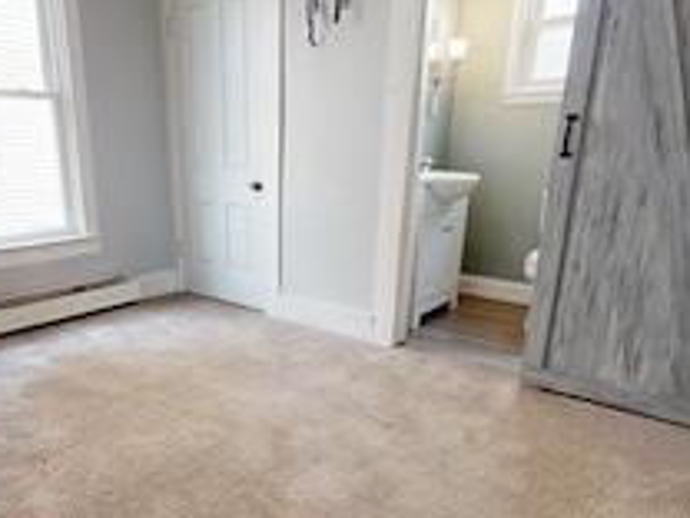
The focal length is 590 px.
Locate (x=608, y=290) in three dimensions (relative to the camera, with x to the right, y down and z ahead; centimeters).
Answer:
(97, 16, 250)

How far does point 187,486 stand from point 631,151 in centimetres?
197

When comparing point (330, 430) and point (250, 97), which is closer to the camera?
point (330, 430)

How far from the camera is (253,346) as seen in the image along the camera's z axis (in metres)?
2.95

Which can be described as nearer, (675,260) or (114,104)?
(675,260)

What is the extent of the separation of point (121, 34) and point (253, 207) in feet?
4.05

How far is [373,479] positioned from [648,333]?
49.6 inches

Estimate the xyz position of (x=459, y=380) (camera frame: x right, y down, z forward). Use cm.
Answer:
(45, 58, 270)

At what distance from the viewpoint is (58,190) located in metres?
3.27

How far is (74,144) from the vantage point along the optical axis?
3.27 metres

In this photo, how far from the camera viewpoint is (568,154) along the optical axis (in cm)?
253

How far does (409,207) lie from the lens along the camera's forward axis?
9.76 ft

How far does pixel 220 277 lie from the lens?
3.75 m

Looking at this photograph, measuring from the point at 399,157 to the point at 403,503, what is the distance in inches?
66.2

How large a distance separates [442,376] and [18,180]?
2.44 meters

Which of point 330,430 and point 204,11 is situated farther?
point 204,11

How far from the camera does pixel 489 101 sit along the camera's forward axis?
4.16 meters

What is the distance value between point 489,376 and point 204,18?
2.52 metres

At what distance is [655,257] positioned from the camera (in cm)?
240

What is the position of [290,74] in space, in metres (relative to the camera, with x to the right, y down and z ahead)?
(-0.36, -0.92, 3.22)

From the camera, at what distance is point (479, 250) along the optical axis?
14.0 feet
